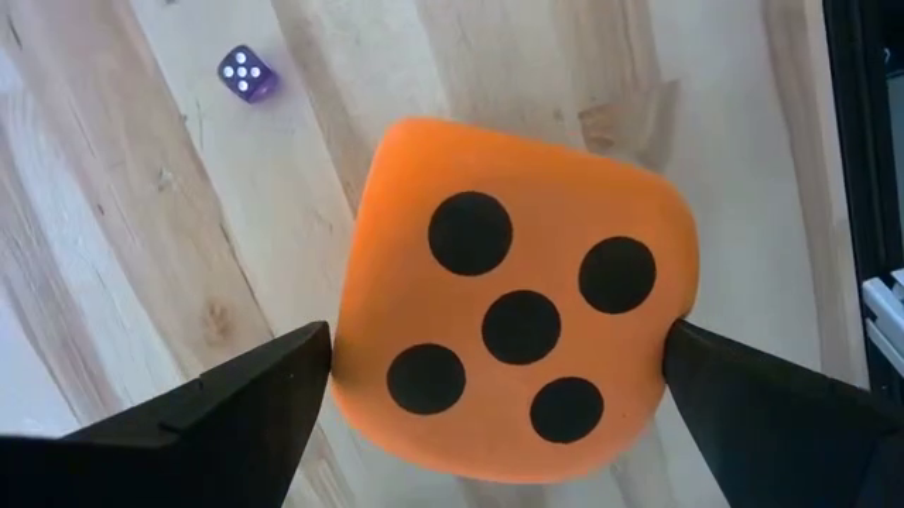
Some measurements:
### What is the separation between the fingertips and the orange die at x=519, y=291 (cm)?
I estimate 2.2 cm.

